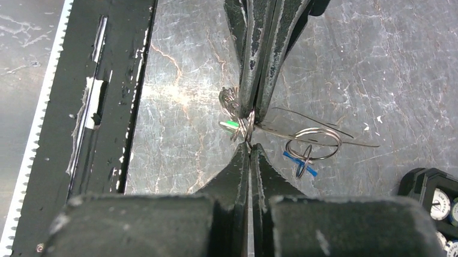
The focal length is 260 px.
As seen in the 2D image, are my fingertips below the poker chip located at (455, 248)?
No.
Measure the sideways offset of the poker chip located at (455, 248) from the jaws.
Right: 24.6 cm.
